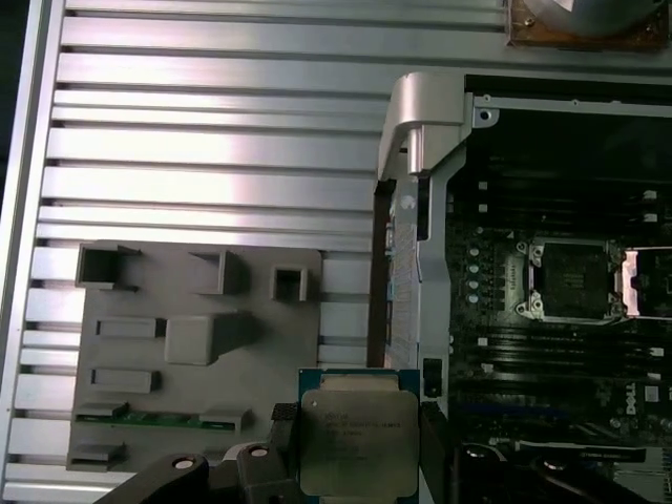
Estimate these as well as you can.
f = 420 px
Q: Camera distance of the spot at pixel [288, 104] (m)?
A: 0.413
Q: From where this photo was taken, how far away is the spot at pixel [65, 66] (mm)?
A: 419
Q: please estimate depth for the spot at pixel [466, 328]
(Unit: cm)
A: 36.5
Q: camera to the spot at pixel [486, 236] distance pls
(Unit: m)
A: 0.373
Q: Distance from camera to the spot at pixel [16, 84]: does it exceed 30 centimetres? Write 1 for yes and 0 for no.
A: 1
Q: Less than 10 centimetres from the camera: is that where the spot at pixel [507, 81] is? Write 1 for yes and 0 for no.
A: 0
